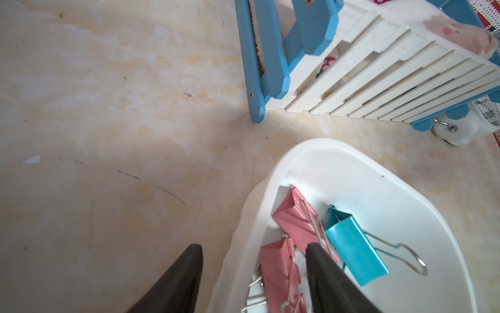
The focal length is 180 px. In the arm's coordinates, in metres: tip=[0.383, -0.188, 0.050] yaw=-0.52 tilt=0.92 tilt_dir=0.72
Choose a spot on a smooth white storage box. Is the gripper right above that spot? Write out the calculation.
Smooth white storage box: pixel (352, 168)
Going straight down, the gripper lands at: (231, 248)
Offset right in the image ≈ 0.066 m
Offset up in the image ≈ 0.048 m
Image right, in the arm's axes = (cos(yaw), sin(yaw)) = (cos(-0.52), sin(-0.52)) = (0.868, -0.497)
Image up, in the arm's axes = (-sin(yaw), cos(yaw)) = (0.497, 0.868)
Move = offset right · image right + offset up · image up = 0.066 · (0.868, -0.497) + 0.048 · (0.497, 0.868) = (0.081, 0.009) m
Goal = tip + move = (0.383, -0.188) + (0.081, 0.009) = (0.464, -0.179) m
Length of the move = √(0.081² + 0.009²) = 0.081 m
Lined up (within 0.02 m)? 0.081 ≥ 0.02, so no
